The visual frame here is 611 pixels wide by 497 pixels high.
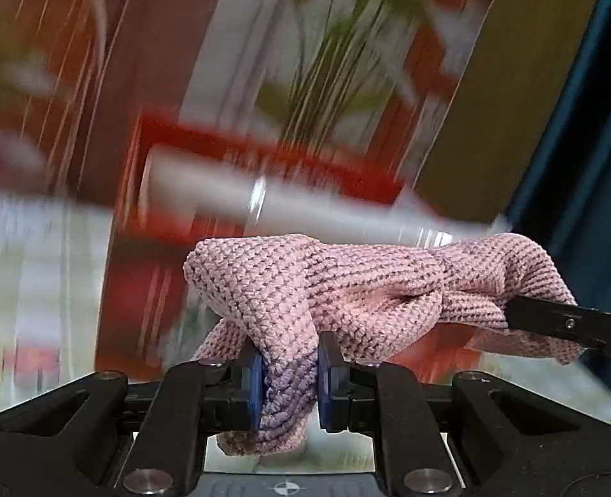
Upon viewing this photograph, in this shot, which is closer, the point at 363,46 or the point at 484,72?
the point at 363,46

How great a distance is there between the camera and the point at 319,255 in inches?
6.16

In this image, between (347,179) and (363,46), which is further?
(363,46)

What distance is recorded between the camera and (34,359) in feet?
0.92

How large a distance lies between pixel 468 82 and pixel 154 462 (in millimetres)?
753

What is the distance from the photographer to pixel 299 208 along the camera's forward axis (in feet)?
0.92

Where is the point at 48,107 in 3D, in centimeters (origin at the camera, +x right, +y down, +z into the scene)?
(-32.3, -17.5, 51.5)

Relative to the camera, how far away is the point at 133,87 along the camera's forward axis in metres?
0.54

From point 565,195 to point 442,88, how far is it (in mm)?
349

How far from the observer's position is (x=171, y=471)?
6.4cm

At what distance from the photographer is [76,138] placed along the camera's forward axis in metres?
0.55

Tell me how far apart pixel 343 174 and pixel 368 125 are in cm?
19.9

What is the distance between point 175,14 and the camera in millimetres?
513

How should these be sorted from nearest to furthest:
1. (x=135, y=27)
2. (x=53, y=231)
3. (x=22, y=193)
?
(x=53, y=231)
(x=135, y=27)
(x=22, y=193)

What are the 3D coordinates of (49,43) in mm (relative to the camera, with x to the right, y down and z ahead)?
(-308, -245, 475)

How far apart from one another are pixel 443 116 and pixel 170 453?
2.380 feet

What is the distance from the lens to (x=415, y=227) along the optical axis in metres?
0.31

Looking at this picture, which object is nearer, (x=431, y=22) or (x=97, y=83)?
(x=97, y=83)

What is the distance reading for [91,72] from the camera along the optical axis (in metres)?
0.51

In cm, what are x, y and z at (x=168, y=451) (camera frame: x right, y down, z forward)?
(-2.2, 3.3, 6.9)

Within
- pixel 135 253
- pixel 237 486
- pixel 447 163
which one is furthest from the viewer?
pixel 447 163

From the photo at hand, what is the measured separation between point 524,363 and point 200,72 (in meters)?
0.54

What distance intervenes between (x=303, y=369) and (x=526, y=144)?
2.727 feet
